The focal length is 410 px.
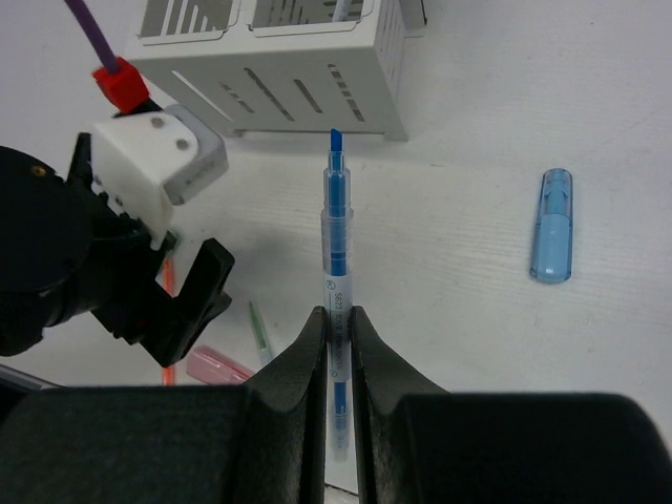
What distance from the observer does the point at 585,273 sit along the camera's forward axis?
29.9 cm

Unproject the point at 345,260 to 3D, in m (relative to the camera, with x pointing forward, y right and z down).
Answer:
(0.129, 0.000, 0.001)

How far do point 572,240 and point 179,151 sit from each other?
0.887ft

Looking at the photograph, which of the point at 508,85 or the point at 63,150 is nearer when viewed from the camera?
the point at 508,85

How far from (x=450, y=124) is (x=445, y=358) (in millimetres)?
193

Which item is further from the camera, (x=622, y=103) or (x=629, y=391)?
(x=622, y=103)

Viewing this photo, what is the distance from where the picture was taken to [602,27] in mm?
321

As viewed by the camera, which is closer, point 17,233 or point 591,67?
point 17,233

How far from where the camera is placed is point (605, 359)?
287 mm

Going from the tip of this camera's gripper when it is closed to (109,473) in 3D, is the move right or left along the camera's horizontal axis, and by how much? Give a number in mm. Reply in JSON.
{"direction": "left", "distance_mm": 16}

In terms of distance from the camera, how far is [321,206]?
14.62 inches

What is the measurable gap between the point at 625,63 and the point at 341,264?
12.65 inches

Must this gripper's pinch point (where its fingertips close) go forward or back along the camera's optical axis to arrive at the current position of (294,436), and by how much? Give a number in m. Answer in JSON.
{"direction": "back", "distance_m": 0.105}

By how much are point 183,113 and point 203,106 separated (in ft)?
0.477

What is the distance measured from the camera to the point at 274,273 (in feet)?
1.230

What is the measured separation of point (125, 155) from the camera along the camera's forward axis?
7.86 inches

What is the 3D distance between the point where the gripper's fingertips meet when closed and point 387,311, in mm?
195

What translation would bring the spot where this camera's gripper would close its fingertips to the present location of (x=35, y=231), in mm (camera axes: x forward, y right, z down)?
(11, -120, -28)

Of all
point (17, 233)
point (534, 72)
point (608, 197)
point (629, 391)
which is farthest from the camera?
point (534, 72)

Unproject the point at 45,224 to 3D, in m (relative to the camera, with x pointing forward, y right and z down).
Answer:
(0.164, -0.120, -0.014)

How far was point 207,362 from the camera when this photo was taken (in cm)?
37.2

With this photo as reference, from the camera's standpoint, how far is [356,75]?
26.7cm

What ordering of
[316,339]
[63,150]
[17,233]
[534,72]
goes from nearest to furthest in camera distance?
[316,339], [17,233], [534,72], [63,150]

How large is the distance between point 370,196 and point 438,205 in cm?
5.9

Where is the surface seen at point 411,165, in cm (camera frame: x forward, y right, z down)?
(35.2, 5.7, -7.9)

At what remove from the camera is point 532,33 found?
1.106 feet

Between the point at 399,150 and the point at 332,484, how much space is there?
0.282 metres
